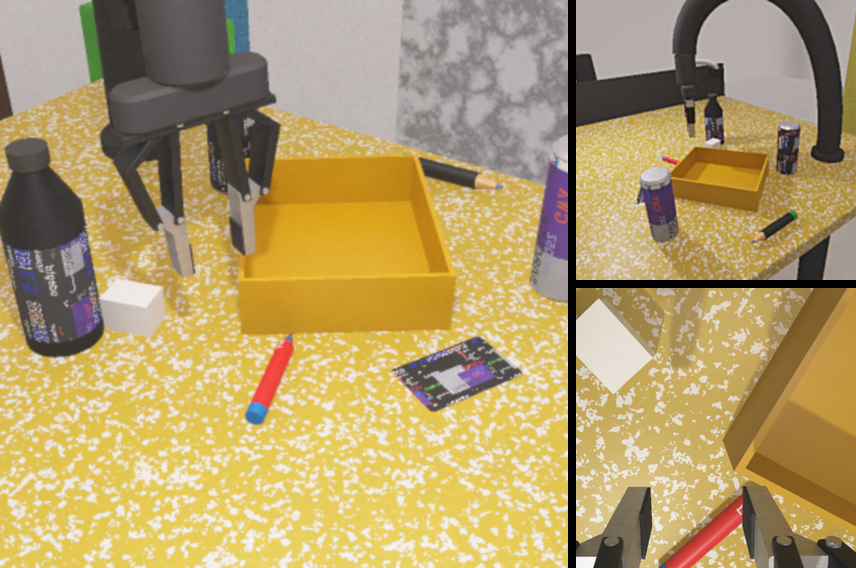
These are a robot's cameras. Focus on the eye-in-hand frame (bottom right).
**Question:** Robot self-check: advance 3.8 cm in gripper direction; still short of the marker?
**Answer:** Yes

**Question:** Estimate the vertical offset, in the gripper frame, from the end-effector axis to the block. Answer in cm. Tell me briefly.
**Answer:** Go 6.8 cm up.

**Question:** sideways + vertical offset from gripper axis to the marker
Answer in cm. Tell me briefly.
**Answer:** Jog 0.8 cm right and 5.7 cm down.

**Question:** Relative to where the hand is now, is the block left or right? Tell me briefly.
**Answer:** Hmm, left.

